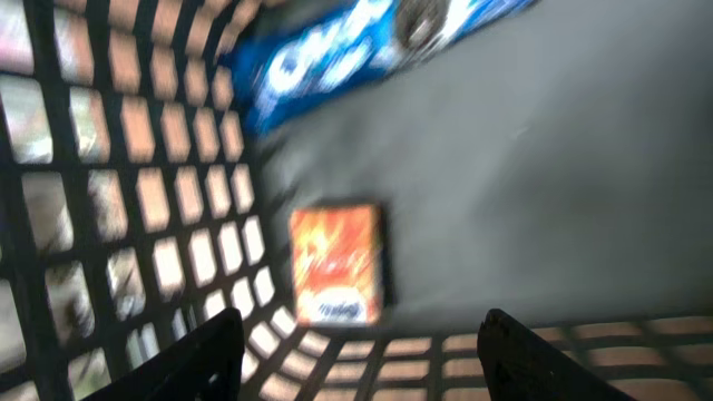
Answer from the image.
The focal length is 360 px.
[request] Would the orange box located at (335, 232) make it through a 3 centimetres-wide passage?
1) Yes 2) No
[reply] 2) No
